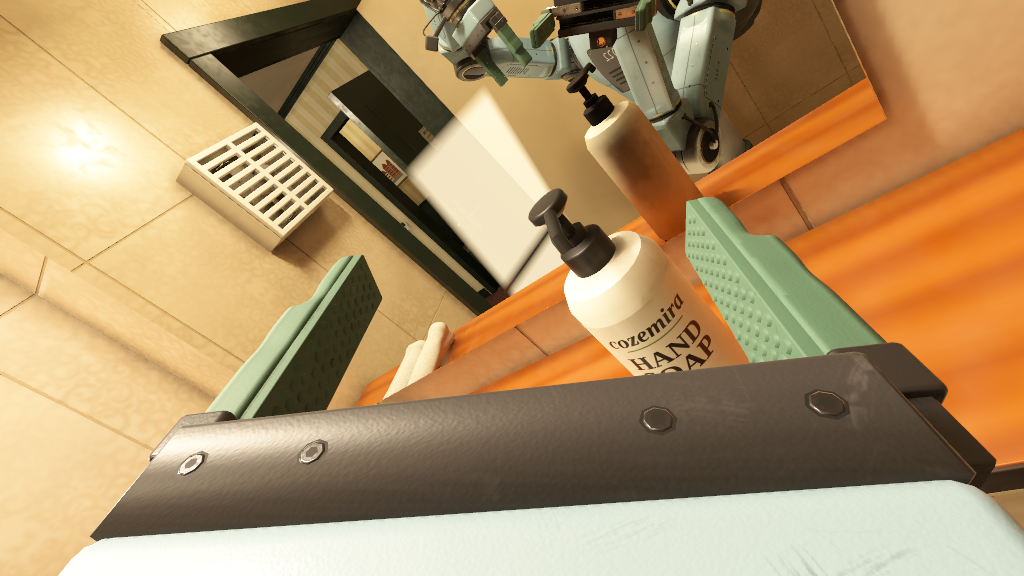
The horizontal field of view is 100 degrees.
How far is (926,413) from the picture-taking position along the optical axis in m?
0.065

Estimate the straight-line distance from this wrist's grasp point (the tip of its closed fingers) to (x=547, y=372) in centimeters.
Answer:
37.7

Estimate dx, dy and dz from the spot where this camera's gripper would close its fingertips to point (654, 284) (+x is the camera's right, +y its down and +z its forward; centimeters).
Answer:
(7.5, 1.0, 8.4)

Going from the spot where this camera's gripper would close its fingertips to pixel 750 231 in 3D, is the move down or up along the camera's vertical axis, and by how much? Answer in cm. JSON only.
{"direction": "up", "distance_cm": 3.8}

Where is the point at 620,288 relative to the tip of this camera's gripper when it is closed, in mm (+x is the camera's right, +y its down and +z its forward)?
(56, 12, 83)

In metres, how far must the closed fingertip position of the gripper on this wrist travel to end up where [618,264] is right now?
0.105

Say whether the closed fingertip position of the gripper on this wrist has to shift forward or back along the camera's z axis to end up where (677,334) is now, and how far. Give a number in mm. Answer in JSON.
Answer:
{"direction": "forward", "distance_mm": 95}

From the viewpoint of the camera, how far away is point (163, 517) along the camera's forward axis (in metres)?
0.061

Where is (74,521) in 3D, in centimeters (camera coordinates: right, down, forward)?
(-58.5, 31.2, 57.7)

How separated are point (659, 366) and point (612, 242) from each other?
0.261 ft

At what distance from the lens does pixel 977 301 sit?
25.1 cm

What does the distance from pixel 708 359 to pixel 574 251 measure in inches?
4.13

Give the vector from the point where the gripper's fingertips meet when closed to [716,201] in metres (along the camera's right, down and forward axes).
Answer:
(0.060, -0.014, -0.019)

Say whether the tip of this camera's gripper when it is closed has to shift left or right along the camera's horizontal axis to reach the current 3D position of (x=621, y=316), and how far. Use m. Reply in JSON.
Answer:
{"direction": "right", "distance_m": 0.058}

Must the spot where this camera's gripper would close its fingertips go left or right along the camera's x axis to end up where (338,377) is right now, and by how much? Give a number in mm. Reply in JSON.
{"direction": "left", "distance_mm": 55}

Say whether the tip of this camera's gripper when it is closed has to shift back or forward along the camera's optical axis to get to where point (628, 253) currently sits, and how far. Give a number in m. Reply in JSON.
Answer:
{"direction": "forward", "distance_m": 0.090}

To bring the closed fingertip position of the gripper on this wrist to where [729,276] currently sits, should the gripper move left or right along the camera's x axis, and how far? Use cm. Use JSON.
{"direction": "right", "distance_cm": 5.1}

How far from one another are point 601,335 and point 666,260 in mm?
57

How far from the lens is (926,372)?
0.224ft

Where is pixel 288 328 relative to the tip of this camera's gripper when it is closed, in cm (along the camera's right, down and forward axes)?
(-6.5, 2.3, -3.2)
